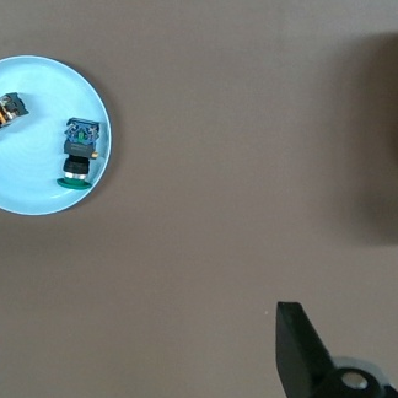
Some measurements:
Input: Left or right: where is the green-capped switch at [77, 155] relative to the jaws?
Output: left
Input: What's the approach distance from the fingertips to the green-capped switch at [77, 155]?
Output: 37.0cm
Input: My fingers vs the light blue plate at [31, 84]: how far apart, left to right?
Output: left by 14.9cm
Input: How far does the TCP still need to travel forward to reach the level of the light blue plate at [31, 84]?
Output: 39.4cm
